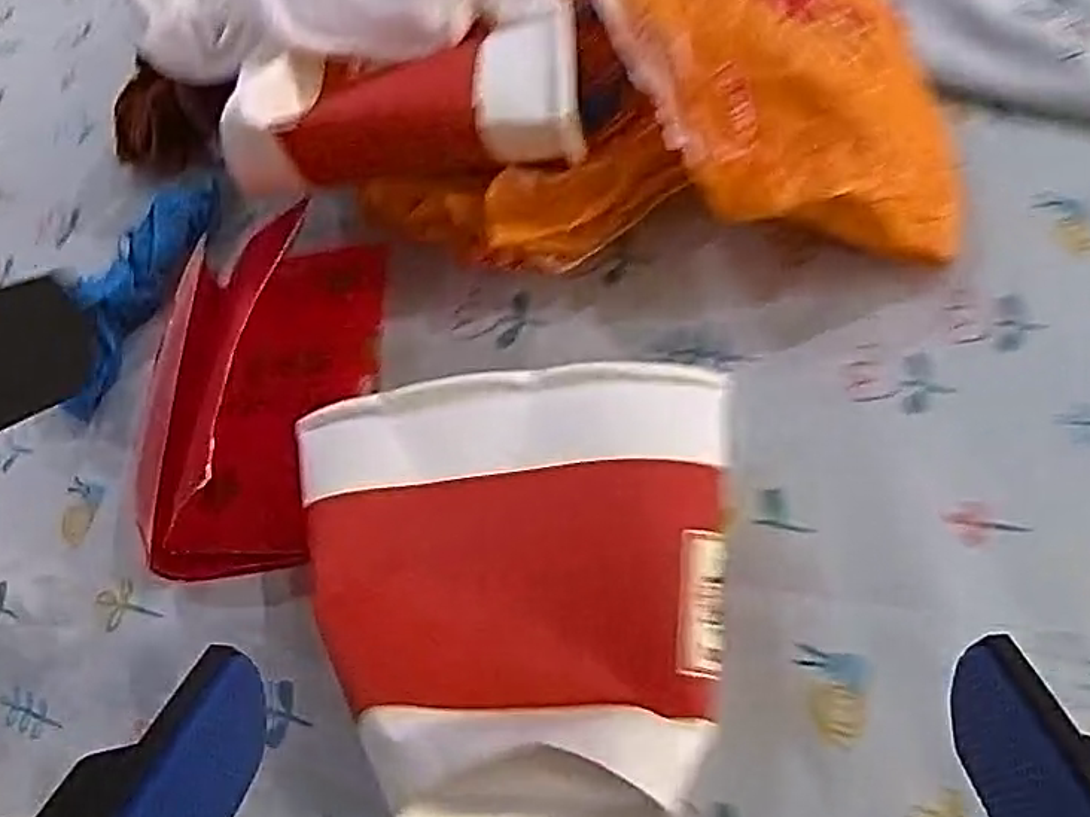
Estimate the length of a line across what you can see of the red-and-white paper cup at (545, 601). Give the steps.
Physical span ≈ 7.4 cm
Opposite edges: (317, 619), (723, 588)
Span in the image = √((723 - 317)² + (619 - 588)²) = 407 px
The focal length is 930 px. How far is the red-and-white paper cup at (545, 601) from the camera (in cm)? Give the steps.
Distance = focal length × physical span / span in the image = 930 × 7.4 / 407 = 16.9 cm
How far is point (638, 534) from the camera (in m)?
0.165
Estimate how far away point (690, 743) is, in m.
0.148
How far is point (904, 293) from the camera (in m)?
0.213
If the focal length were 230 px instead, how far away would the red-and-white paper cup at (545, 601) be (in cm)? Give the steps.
Distance = focal length × physical span / span in the image = 230 × 7.4 / 407 = 4.2 cm
